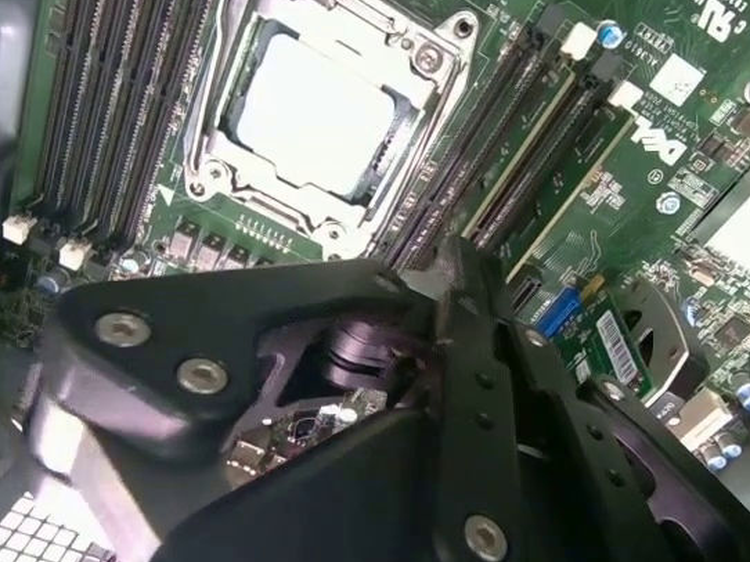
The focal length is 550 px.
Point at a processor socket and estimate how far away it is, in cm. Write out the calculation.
Pixel: (328, 92)
Endpoints: (199, 78), (429, 144)
Apparent span = √((429 − 199)² + (144 − 78)²) = 239 px
Real span ≈ 7.8 cm
Distance from the camera = focal length × real span ÷ apparent span = 550 × 7.8 ÷ 239 = 17.9 cm
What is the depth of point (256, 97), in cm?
17.5
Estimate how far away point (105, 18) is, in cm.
17.0
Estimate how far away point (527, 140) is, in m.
0.182
